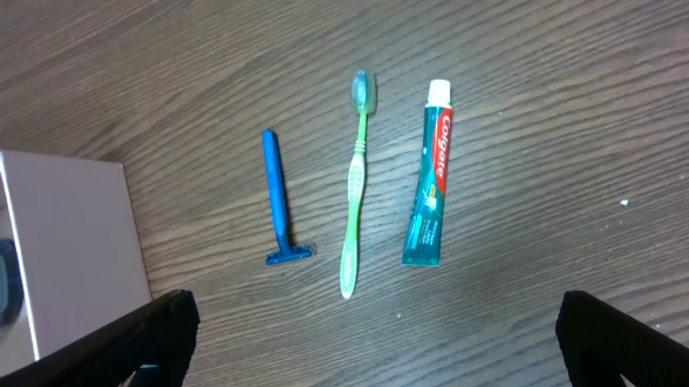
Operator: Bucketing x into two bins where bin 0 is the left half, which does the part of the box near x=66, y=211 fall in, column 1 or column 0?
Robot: column 0
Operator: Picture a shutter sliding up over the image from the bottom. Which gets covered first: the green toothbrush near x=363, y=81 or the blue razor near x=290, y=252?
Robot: the blue razor
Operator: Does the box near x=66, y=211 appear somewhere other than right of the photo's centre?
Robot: yes
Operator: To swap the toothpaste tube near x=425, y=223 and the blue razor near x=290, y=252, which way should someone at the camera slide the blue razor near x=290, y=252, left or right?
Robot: right
